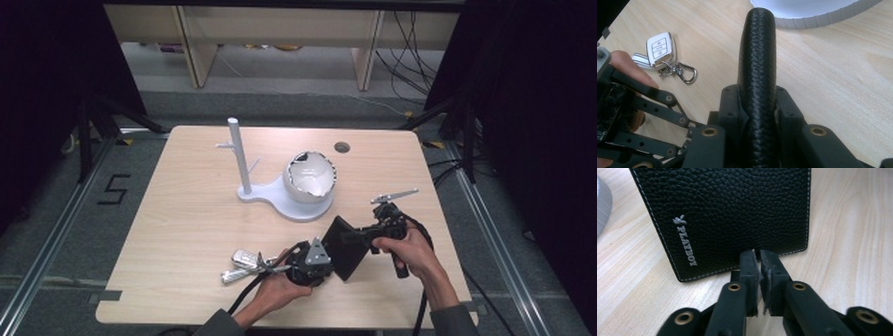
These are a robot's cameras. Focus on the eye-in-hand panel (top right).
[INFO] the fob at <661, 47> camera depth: 27 cm
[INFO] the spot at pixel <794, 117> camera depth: 8 cm
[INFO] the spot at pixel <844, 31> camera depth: 18 cm
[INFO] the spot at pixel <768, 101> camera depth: 9 cm
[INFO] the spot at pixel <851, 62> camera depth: 17 cm
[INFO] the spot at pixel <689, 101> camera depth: 23 cm
